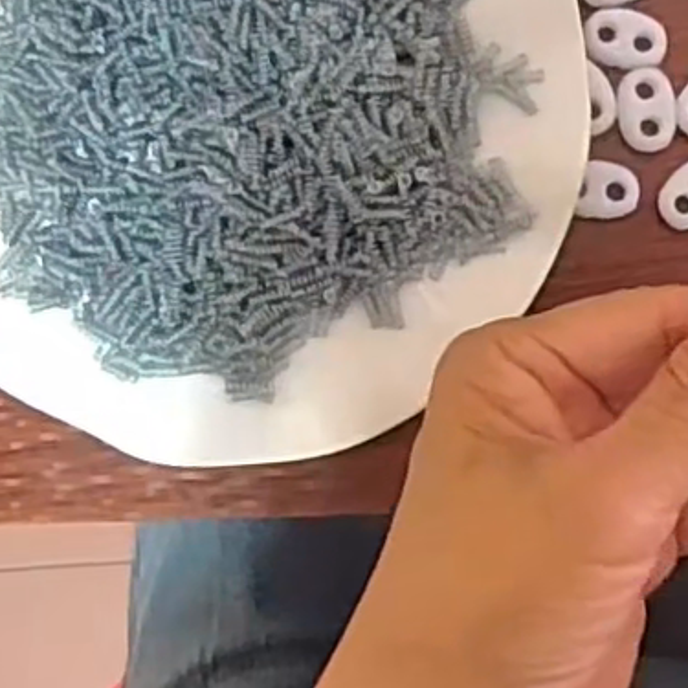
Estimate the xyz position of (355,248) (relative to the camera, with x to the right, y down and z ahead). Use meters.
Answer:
(0.003, -0.026, 0.289)

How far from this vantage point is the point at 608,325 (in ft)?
0.735

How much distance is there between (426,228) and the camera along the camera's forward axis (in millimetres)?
285

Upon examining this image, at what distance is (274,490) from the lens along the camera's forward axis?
12.36 inches

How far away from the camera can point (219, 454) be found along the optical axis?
28.9 centimetres

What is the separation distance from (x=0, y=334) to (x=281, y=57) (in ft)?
0.352

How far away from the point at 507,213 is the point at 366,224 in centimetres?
3.8

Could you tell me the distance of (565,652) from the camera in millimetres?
194

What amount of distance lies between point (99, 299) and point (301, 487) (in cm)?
7.7

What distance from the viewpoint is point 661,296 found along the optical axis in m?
0.224

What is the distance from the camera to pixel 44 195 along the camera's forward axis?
299 mm

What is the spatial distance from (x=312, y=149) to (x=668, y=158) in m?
0.097

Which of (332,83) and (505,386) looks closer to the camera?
(505,386)

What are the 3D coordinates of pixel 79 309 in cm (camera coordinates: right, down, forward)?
(-7.2, -1.0, 29.9)

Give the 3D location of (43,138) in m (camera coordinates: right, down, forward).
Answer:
(-0.083, -0.057, 0.299)

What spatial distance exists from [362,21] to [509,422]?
0.125m

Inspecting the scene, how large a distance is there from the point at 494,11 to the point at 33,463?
0.606 feet

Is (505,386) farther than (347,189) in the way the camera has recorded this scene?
No

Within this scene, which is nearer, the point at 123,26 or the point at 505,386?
the point at 505,386

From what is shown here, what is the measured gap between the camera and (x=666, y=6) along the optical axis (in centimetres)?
29.0

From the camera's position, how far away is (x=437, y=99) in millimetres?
284
